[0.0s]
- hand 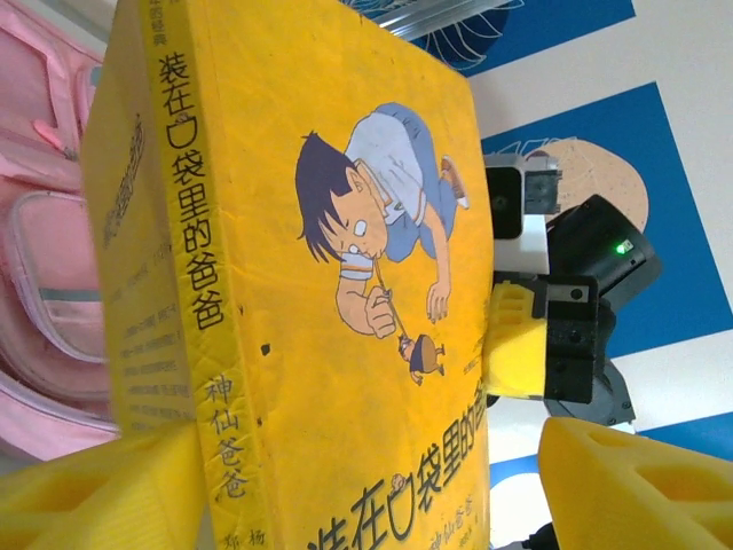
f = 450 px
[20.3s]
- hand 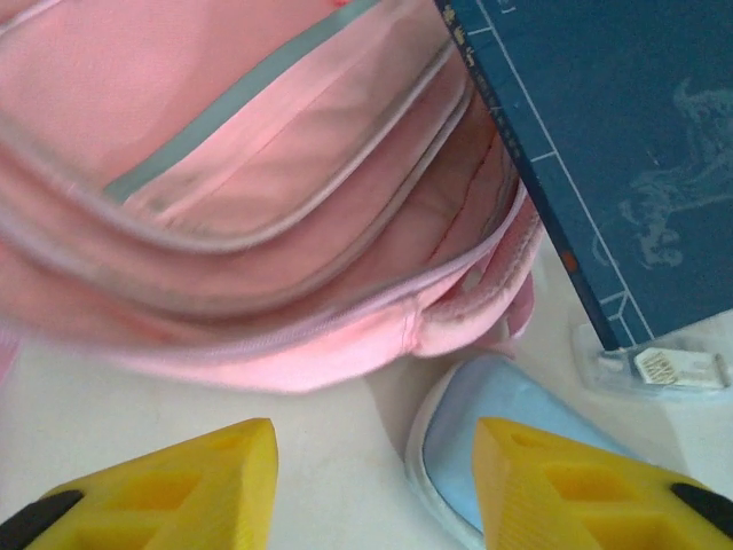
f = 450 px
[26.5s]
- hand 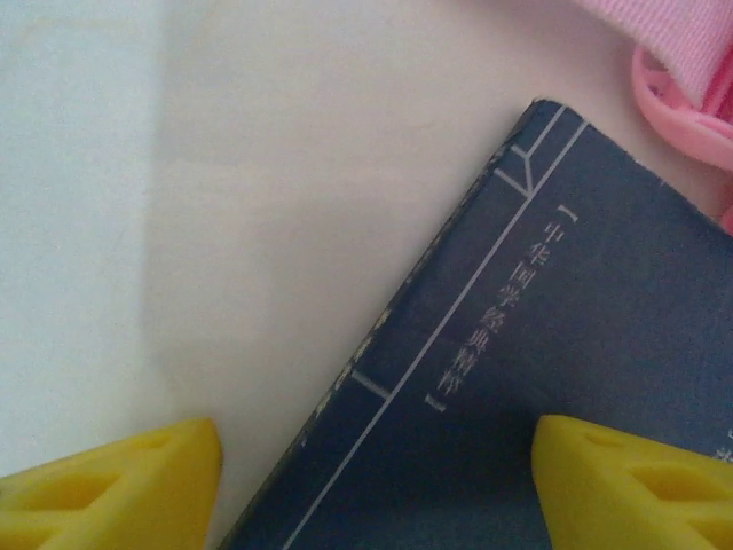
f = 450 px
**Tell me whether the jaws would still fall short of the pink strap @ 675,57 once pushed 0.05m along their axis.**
no

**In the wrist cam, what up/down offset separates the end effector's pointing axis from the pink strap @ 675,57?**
up: 0.072m

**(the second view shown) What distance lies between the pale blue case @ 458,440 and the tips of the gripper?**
roughly 0.122m

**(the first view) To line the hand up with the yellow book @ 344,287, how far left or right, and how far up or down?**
left: 0.008m / up: 0.019m

